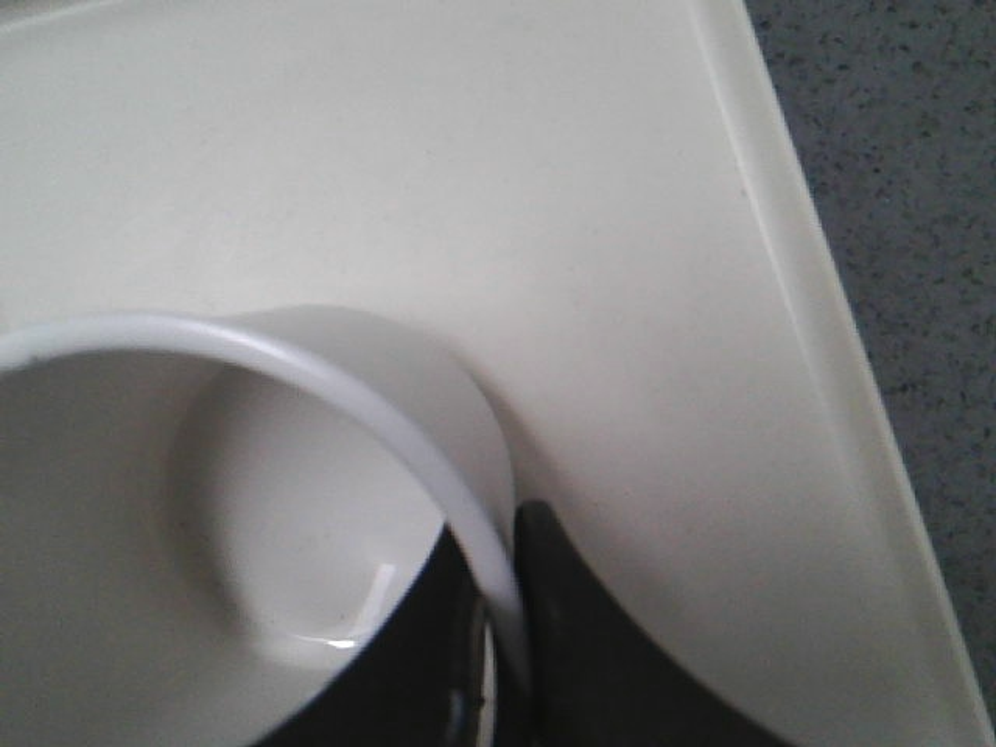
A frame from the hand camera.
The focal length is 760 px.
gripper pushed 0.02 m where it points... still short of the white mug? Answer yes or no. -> yes
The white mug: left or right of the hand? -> left
